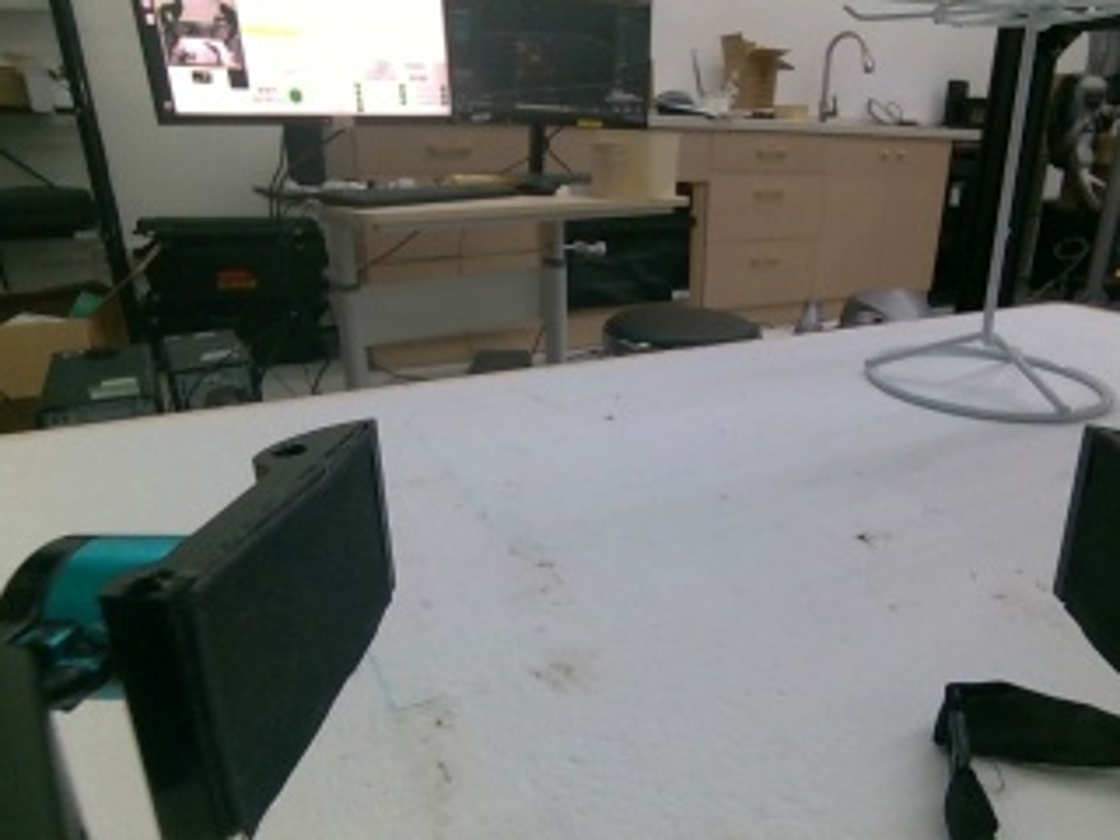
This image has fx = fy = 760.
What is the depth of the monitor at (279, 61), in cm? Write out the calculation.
Physical size ~ 58.9 cm
Opposite edges: (145, 61), (446, 61)
Size in the image = 446 - 145 = 301 px
Distance from the camera = focal length * physical size / size in the image = 760 * 58.9 / 301 = 148.7 cm
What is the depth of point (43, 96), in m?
2.205
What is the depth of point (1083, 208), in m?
3.394
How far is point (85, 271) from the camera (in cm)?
243.1
